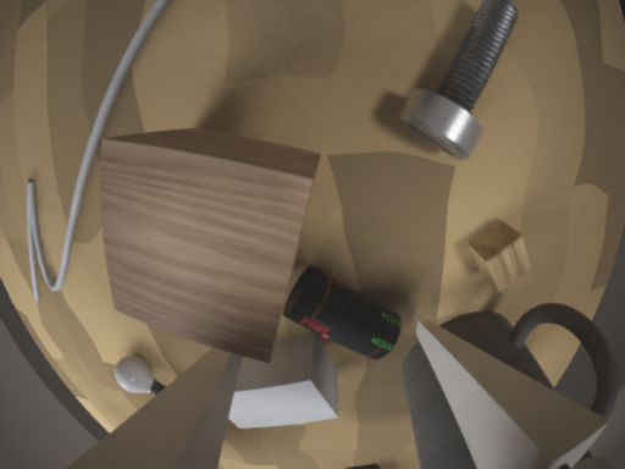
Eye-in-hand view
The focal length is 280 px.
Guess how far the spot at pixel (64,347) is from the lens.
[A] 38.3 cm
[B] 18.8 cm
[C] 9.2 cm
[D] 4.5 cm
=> [B]
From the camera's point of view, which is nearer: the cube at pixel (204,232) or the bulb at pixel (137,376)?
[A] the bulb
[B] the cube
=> [B]
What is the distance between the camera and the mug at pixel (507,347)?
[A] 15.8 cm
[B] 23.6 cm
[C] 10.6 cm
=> [C]
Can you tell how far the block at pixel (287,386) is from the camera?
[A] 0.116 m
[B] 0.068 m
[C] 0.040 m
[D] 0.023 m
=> [A]
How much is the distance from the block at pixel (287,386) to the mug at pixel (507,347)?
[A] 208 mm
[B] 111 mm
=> [B]
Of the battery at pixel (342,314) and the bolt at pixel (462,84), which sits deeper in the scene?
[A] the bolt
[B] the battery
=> [B]
